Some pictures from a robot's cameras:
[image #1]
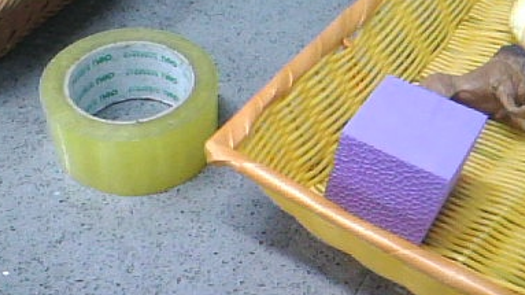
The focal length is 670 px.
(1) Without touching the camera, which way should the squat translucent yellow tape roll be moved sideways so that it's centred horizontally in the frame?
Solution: right
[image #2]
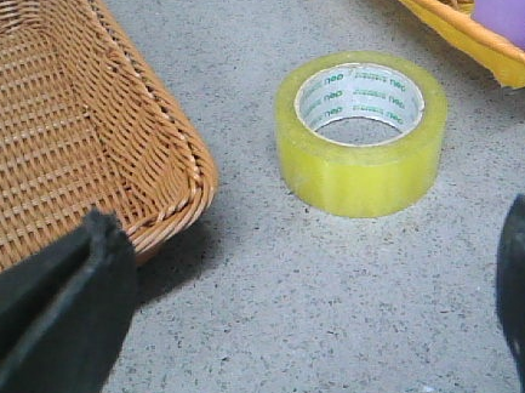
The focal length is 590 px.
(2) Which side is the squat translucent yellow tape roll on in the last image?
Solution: right
